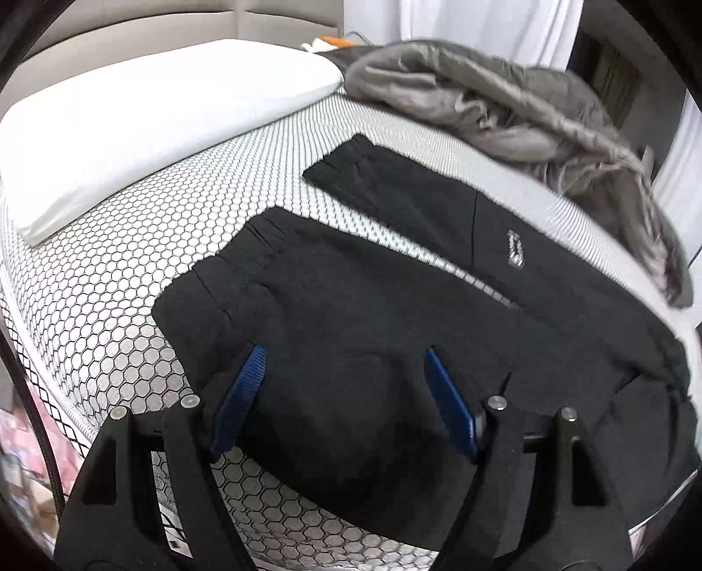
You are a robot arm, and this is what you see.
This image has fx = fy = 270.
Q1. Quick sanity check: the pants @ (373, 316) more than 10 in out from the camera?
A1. No.

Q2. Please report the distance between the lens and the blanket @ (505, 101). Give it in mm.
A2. 403 mm.

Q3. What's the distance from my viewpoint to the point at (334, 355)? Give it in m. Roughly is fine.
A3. 0.14 m.

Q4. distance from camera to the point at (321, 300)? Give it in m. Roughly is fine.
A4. 0.16 m.

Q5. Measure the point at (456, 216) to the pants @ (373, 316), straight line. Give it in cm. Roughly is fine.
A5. 16 cm.

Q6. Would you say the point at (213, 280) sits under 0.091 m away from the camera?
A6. No.

